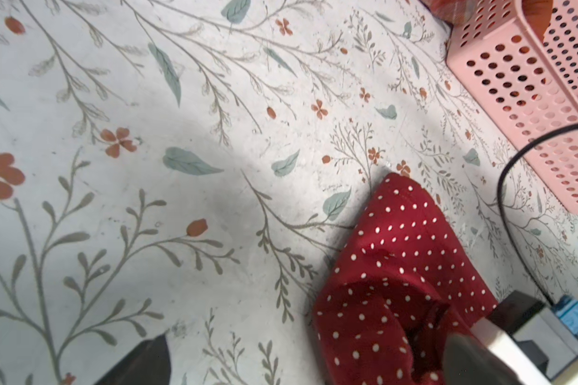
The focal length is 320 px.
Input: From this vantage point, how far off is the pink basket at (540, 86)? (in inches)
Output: 13.0in.
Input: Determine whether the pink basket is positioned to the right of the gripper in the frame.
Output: Yes.
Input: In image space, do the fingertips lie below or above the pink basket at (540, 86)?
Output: Below.
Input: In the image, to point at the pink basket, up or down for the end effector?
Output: Up.
